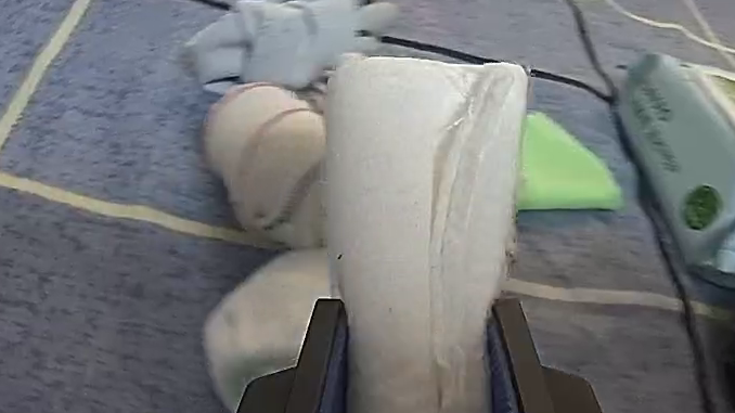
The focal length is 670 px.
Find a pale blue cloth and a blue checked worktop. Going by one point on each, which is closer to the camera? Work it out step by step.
Pale blue cloth: at (283, 36), depth ≈ 29.8 cm
Blue checked worktop: at (3, 95), depth ≈ 26.7 cm
Depths: 26.7 < 29.8
Answer: blue checked worktop
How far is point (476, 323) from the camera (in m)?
0.116
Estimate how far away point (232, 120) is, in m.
0.251
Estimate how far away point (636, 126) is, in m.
0.381
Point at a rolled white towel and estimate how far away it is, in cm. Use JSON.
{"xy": [426, 227], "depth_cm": 12.5}
